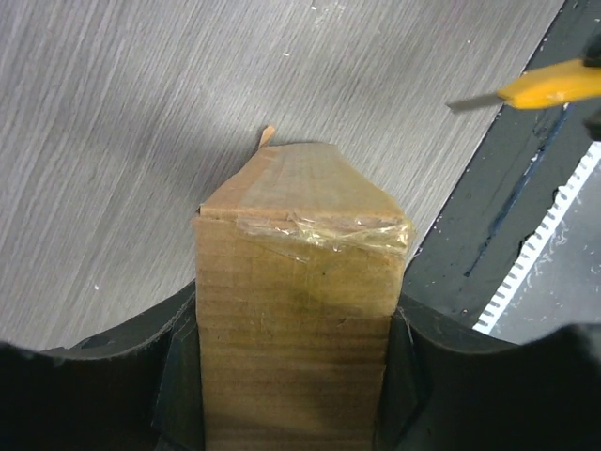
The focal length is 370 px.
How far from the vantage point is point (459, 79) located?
28.4 centimetres

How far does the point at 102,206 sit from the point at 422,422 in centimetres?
23.4

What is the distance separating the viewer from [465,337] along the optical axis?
0.08 meters

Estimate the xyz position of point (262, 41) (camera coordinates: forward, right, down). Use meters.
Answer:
(0.238, -0.025, -0.121)

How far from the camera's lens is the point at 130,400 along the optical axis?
0.199 feet

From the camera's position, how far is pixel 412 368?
7.3 cm

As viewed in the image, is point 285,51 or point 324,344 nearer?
point 324,344

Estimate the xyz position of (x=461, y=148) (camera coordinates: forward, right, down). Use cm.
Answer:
(30.2, 13.2, -6.5)

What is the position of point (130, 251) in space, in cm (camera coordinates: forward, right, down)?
(25.1, -11.7, 1.6)

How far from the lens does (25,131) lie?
0.709 feet

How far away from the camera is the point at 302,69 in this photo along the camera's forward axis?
0.820 feet

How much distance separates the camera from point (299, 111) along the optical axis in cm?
25.7

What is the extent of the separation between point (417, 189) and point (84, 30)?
25.1cm

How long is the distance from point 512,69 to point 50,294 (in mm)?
383

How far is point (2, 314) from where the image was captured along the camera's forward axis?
0.24m

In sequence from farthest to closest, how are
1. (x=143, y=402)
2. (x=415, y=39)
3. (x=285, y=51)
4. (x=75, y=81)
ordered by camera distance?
(x=415, y=39) > (x=285, y=51) > (x=75, y=81) > (x=143, y=402)

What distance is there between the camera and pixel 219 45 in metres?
0.23

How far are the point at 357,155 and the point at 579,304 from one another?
1.035ft

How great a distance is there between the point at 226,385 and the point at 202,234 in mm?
40

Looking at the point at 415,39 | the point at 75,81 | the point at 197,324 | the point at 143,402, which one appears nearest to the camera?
the point at 143,402

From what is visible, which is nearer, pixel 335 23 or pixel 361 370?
pixel 361 370

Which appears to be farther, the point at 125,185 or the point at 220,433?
the point at 125,185

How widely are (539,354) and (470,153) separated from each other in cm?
29.9
